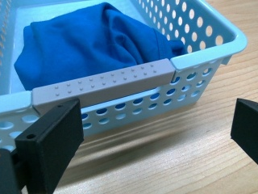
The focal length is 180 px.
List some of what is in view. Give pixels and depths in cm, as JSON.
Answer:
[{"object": "basket", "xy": [205, 52], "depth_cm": 11.2}, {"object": "cloth", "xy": [89, 44], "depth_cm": 13.7}]

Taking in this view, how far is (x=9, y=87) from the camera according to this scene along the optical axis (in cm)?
19.7

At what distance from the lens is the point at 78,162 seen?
0.153 m

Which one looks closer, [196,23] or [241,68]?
[196,23]

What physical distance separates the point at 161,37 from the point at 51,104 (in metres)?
0.119

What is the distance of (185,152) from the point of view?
6.14 inches

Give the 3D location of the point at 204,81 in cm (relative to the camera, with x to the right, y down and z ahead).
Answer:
(6.8, -1.4, 15.5)

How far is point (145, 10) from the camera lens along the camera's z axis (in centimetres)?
26.8

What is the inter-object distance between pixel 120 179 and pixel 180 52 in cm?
13.8

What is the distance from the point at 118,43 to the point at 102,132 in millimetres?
83

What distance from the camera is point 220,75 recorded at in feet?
0.702

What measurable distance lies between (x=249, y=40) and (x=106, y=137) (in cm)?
25.8

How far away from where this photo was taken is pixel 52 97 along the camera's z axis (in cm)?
9.1

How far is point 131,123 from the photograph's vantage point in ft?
0.573

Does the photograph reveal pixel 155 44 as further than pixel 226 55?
Yes

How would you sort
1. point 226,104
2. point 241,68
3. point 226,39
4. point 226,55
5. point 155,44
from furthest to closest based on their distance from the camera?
1. point 241,68
2. point 226,104
3. point 155,44
4. point 226,39
5. point 226,55

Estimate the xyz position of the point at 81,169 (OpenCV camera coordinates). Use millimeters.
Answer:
(-40, 61, 149)

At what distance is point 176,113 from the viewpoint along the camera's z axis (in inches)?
7.13
